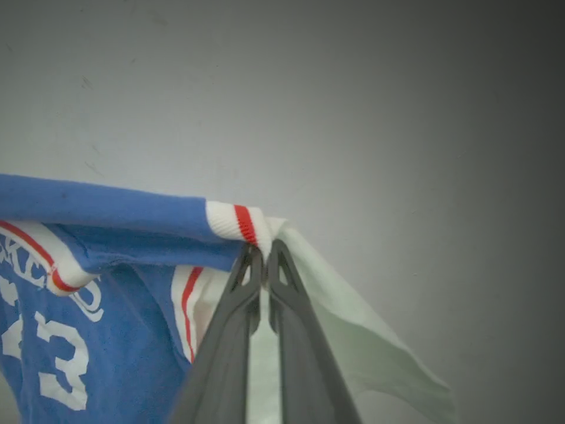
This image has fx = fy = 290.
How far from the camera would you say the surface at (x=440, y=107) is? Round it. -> I'd estimate 25 centimetres.
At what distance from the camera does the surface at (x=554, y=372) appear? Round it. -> It's about 28 centimetres away.
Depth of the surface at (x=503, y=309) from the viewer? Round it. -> Around 27 centimetres.
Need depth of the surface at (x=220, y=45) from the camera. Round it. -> About 26 centimetres from the camera.
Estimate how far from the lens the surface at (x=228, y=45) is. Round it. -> The surface at (x=228, y=45) sits about 26 centimetres away.
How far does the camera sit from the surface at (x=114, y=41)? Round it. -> 28 centimetres from the camera.
